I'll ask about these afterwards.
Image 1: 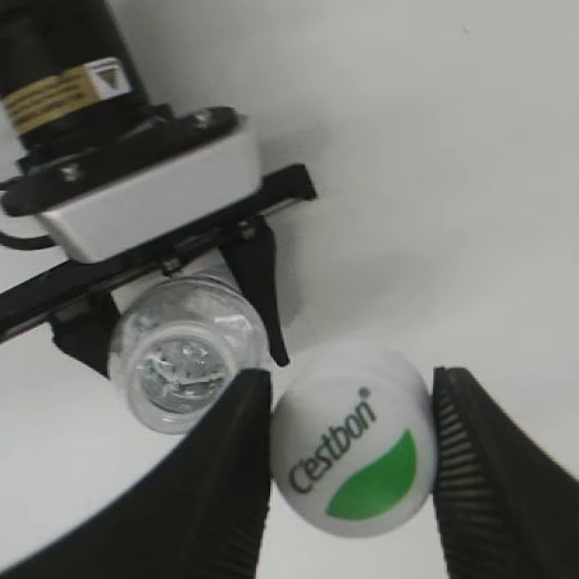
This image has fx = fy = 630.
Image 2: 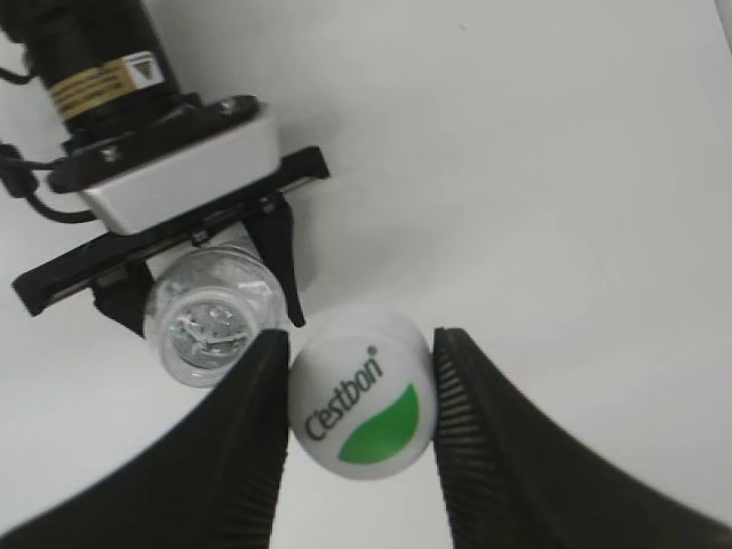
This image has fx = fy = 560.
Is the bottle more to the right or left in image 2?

Left

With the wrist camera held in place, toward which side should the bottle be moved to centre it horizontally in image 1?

Right

